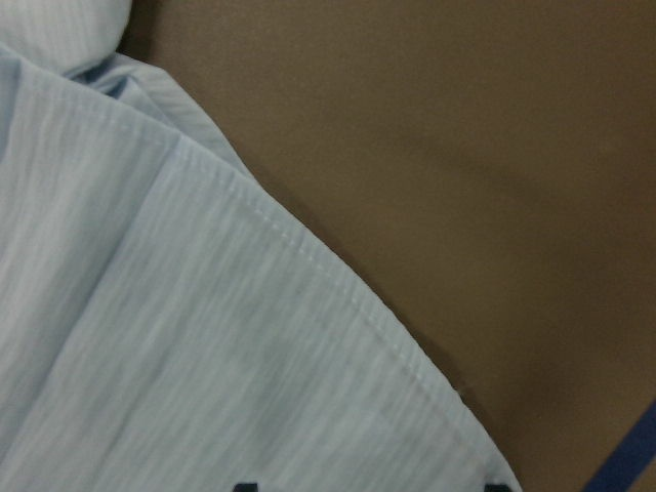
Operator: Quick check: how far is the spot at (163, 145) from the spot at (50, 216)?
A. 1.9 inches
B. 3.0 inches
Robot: A
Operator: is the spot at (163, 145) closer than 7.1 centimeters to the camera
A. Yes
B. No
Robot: B
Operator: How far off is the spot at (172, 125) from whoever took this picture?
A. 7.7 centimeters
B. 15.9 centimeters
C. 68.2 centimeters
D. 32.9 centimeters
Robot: B
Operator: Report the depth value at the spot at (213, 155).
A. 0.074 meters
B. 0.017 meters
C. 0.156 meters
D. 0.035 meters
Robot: C
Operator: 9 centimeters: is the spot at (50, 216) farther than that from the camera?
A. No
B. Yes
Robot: B
